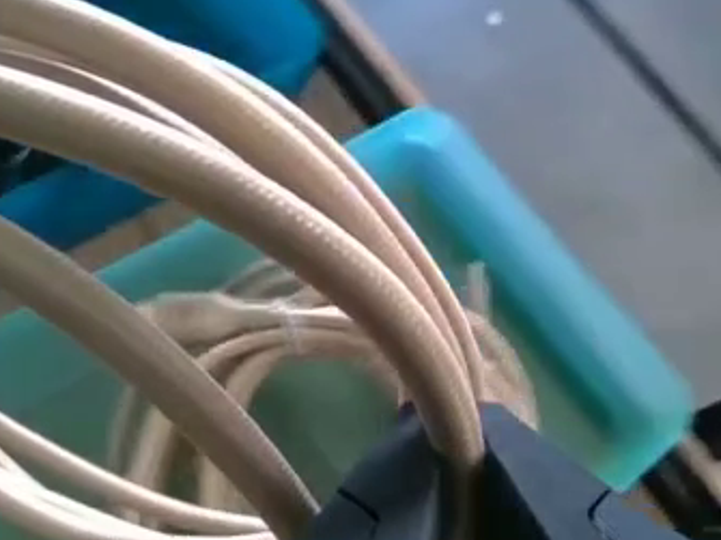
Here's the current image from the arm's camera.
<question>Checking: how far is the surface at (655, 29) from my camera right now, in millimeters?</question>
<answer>It's roughly 1884 millimeters from the lens.</answer>
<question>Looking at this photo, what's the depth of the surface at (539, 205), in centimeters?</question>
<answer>153.1 centimeters from the camera.</answer>
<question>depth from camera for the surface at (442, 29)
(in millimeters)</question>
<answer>Estimated at 1720 millimeters.</answer>
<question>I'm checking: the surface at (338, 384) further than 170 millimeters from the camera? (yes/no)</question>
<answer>Yes</answer>
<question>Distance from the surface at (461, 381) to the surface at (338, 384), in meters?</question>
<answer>Around 0.245 meters.</answer>
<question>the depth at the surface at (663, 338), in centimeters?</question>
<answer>142.5 centimeters.</answer>
